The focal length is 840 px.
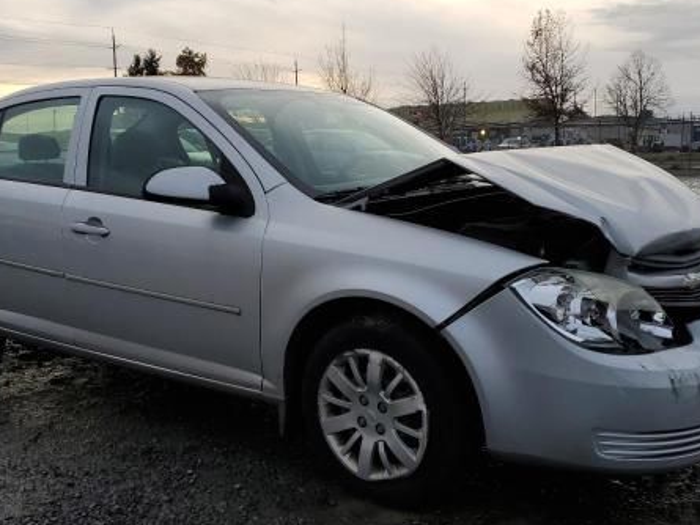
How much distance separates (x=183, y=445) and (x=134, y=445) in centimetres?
23

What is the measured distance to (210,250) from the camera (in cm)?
353

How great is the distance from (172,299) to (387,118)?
1.70 meters

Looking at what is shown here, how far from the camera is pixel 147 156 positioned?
13.1ft

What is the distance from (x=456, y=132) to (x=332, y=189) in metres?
47.6

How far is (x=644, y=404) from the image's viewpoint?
8.91ft

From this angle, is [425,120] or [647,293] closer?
[647,293]

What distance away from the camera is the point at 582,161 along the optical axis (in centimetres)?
378

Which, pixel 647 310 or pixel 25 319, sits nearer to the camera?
pixel 647 310

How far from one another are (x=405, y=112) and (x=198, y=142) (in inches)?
1527

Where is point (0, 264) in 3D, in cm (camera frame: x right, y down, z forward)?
(-188, 1, 454)

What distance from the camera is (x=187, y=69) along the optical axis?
5431 cm

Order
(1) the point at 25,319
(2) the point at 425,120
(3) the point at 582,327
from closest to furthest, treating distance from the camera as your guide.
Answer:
(3) the point at 582,327
(1) the point at 25,319
(2) the point at 425,120

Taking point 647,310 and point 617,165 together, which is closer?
point 647,310

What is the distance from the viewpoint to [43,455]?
3.84 meters

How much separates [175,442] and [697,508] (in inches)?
89.2

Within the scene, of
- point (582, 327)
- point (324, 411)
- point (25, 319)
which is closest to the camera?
point (582, 327)

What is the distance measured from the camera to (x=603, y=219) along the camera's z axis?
9.99 ft

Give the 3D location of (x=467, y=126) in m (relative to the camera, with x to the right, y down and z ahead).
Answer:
(8.63, -9.96, 62.15)

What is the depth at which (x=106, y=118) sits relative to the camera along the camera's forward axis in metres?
4.19

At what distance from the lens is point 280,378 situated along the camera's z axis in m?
3.42

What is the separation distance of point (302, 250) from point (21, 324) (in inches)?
79.8

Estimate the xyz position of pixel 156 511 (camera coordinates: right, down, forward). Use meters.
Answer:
(-0.75, 0.96, 3.24)
